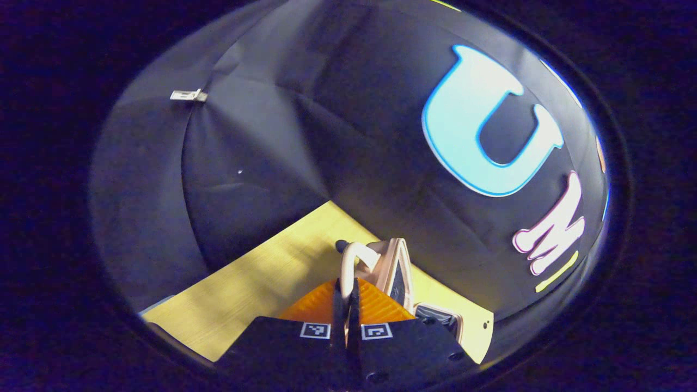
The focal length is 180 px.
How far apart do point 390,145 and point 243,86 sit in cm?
38.4

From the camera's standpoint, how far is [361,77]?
27.8 centimetres

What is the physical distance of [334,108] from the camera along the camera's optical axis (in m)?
0.35

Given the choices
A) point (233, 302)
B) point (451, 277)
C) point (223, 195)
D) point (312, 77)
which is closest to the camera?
point (233, 302)

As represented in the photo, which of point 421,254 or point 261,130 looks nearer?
point 261,130

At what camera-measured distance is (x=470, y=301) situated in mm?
484

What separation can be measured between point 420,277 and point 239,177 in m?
0.67

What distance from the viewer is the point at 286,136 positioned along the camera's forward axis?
1.314ft

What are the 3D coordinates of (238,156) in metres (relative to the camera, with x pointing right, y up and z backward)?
(-0.278, 0.124, -0.372)

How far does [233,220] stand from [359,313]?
49.3 centimetres

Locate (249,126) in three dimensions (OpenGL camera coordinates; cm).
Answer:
(-23.7, 20.2, -34.0)

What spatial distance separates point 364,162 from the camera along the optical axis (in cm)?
40.5

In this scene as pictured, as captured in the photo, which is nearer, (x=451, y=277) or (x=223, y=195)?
(x=223, y=195)

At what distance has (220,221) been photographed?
15.75 inches

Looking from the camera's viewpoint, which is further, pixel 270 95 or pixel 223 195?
pixel 223 195

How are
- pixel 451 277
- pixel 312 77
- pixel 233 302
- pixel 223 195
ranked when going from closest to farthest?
pixel 233 302 → pixel 312 77 → pixel 223 195 → pixel 451 277

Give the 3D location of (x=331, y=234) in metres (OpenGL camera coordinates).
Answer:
(-0.045, -0.112, -0.478)

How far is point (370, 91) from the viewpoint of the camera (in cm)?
29.1

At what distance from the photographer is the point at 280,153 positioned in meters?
0.42

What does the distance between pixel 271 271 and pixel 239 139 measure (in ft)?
1.16

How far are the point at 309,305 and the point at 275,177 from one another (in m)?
0.44

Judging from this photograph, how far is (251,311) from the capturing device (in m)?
0.20

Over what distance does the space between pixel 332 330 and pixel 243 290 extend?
0.27m
